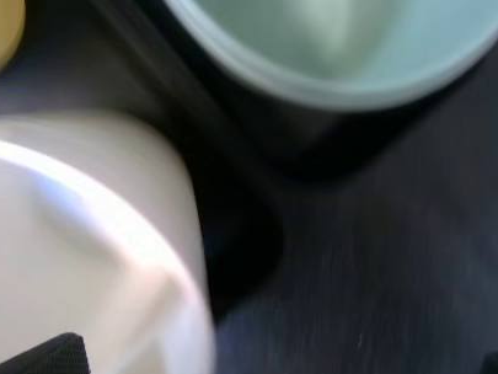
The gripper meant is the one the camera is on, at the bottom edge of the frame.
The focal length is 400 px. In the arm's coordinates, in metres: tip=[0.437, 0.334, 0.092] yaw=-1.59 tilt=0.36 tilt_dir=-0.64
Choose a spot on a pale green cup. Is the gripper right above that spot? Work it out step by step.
Pale green cup: at (344, 37)
Spot straight below the gripper: (249, 278)
Offset right in the picture ≈ 0.036 m
Offset up in the picture ≈ 0.093 m
Picture right, in the arm's axes = (cos(yaw), sin(yaw)) = (cos(-1.59), sin(-1.59)) = (-0.019, -1.000)
Picture up, in the arm's axes = (-sin(yaw), cos(yaw)) = (1.000, -0.019)
Move = offset right × picture right + offset up × picture up = 0.036 × (-0.019, -1.000) + 0.093 × (1.000, -0.019) = (0.092, -0.038) m
Goal = tip + move = (0.437, 0.334) + (0.092, -0.038) = (0.529, 0.296) m
Length of the move = √(0.092² + (-0.038)²) = 0.100 m
Lined up (within 0.02 m)? 0.100 ≥ 0.02, so no
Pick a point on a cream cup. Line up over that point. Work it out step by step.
Cream cup: at (38, 246)
Spot straight below the gripper: (249, 278)
Offset right in the picture ≈ -0.076 m
Offset up in the picture ≈ 0.014 m
Picture right, in the arm's axes = (cos(yaw), sin(yaw)) = (cos(-1.59), sin(-1.59)) = (-0.019, -1.000)
Picture up, in the arm's axes = (-sin(yaw), cos(yaw)) = (1.000, -0.019)
Move = offset right × picture right + offset up × picture up = -0.076 × (-0.019, -1.000) + 0.014 × (1.000, -0.019) = (0.015, 0.076) m
Goal = tip + move = (0.437, 0.334) + (0.015, 0.076) = (0.452, 0.410) m
Length of the move = √(0.015² + 0.076²) = 0.077 m
Lined up to begin with (within 0.02 m)? 0.077 ≥ 0.02, so no
